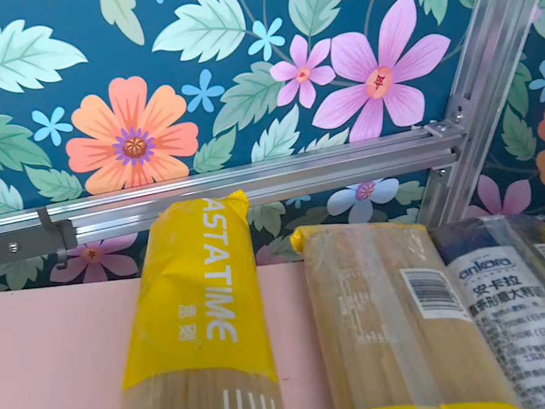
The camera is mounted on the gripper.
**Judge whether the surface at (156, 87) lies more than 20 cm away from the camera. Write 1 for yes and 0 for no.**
1

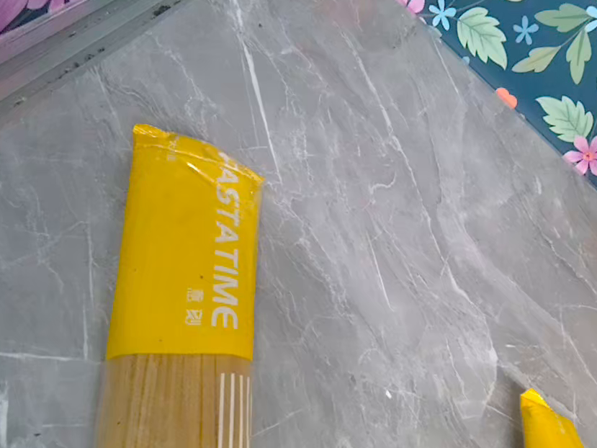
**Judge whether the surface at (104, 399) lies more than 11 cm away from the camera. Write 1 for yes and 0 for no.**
1

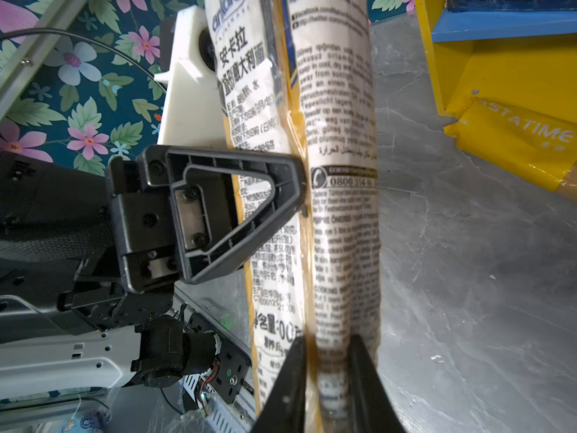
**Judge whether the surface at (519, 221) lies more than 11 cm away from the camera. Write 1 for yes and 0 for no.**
1

